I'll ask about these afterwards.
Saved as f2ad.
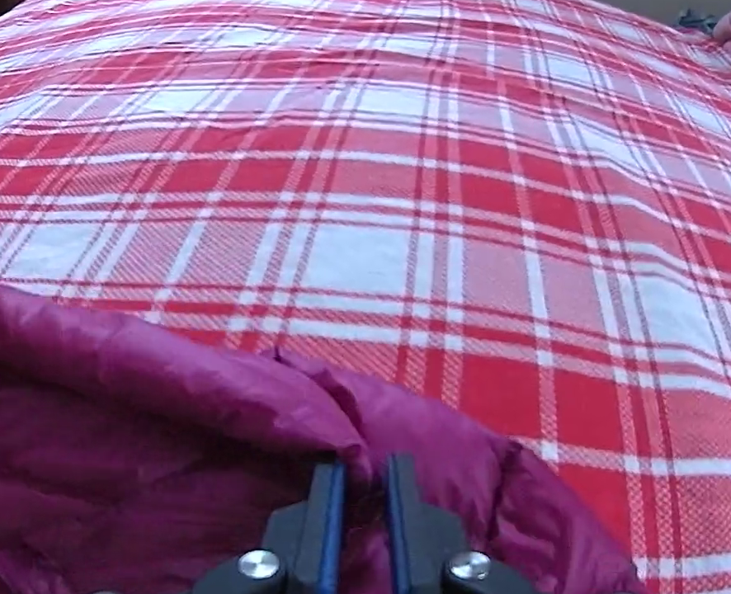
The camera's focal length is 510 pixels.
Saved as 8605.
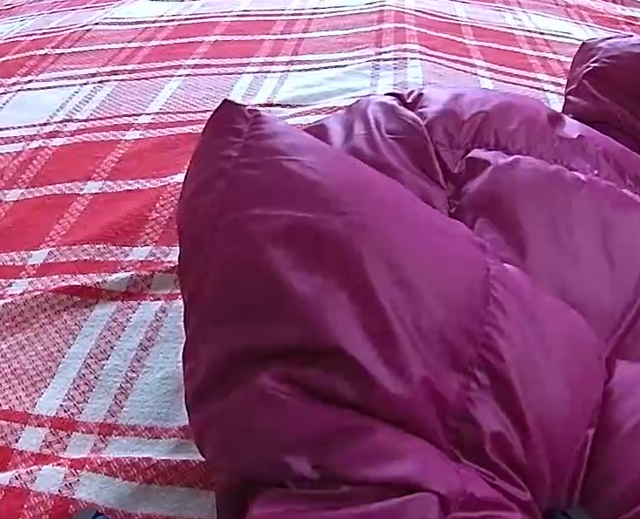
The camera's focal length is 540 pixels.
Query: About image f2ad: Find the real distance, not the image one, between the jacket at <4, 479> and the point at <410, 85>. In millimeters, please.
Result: 374
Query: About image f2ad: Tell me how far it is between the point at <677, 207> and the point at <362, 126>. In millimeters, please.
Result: 221
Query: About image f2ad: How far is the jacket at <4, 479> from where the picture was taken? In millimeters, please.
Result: 128
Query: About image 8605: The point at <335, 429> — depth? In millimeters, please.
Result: 93
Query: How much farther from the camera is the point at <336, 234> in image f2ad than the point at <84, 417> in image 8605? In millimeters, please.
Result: 117
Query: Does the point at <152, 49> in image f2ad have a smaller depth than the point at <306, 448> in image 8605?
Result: nope
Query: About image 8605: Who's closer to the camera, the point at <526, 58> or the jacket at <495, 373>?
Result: jacket at <495, 373>
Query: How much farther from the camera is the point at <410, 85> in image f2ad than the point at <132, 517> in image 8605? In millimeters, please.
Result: 270
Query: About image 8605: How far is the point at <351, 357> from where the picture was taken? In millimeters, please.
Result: 94
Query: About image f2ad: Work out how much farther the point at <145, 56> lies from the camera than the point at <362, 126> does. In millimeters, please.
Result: 106
